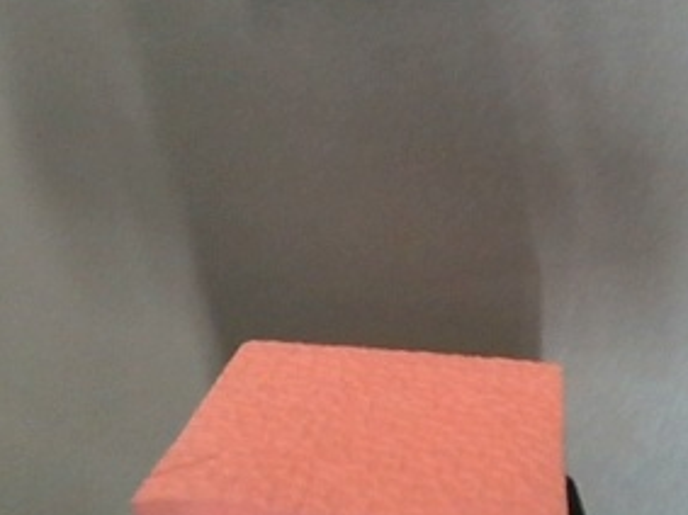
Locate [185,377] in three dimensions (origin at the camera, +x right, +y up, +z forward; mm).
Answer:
(-34, -26, 214)

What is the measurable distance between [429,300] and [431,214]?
1.8 cm

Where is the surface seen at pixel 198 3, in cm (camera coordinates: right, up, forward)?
(-3.0, 5.3, 19.5)

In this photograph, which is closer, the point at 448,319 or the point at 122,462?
the point at 448,319

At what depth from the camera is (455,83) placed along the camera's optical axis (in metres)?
0.185

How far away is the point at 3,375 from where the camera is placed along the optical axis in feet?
0.742

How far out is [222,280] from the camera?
20.7 centimetres

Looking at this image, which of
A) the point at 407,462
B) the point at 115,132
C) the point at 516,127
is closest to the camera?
the point at 407,462

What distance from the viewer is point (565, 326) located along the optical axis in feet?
0.623

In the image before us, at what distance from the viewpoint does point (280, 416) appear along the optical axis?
5.96 inches

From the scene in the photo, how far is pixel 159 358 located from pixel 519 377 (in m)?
0.086

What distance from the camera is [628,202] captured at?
7.14 inches

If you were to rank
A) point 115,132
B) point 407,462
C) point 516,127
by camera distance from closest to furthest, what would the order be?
point 407,462
point 516,127
point 115,132

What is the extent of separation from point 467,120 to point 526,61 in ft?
0.053

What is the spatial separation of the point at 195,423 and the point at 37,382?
0.288 feet

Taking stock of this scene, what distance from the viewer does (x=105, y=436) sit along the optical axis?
223 mm

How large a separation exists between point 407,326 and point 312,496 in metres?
0.075

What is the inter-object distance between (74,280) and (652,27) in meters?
0.135

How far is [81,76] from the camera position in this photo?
8.07 inches

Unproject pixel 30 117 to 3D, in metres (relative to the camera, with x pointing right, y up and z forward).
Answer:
(-0.068, 0.031, 0.210)

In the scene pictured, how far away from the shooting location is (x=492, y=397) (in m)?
0.158

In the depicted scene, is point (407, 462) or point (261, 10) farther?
point (261, 10)
